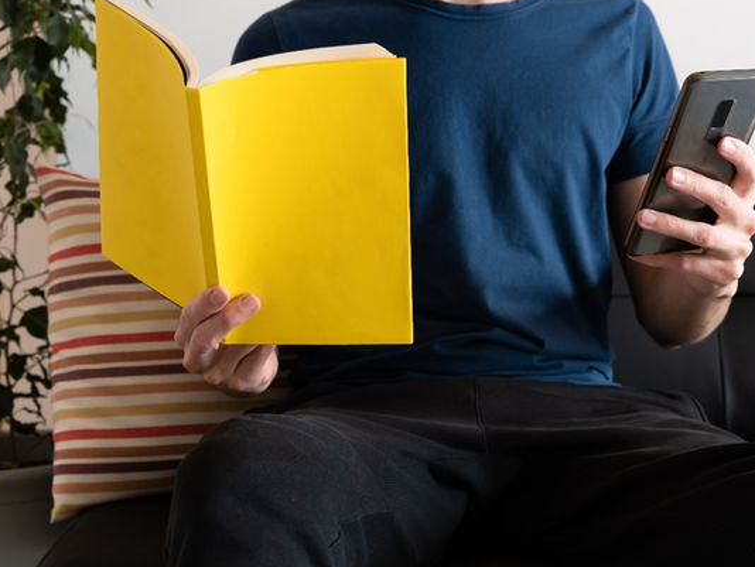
The smartphone @ (699, 147) and the open book @ (258, 181) sit about 14.0 inches from each other.
From the viewpoint of this photo, the open book @ (258, 181) is 40.5 inches away.
As far as I can tell, the smartphone @ (699, 147) is 44.1 inches from the camera.
